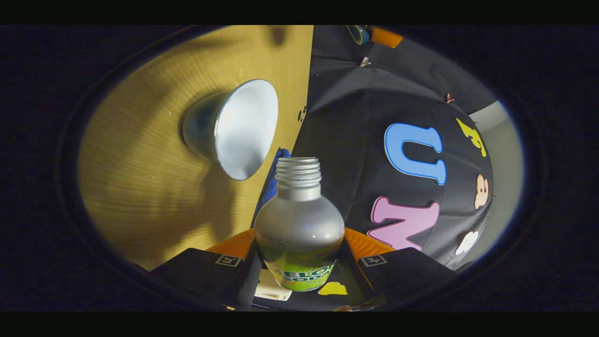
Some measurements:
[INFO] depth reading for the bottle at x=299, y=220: 0.087 m.
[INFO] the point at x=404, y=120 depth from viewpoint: 0.433 m.
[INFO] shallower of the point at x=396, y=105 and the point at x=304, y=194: The point at x=304, y=194.
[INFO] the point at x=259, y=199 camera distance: 0.308 m.
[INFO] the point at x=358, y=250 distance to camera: 0.086 m.
